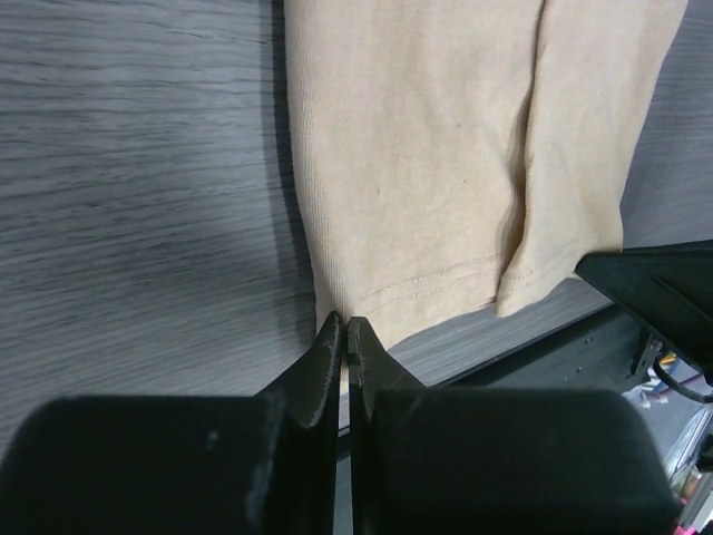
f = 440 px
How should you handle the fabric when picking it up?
Pinch its edge gently and lift slowly.
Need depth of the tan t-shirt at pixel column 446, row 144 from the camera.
approximately 6.3 inches
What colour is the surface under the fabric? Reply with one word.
Grey
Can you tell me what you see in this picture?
A tan piece of fabric, which looks like a garment with a stitched hem, lies on a grey wood-grain surface, with black gripper jaws at its lower edge and another black gripper tip at the right.
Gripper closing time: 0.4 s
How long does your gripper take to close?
0.4 s
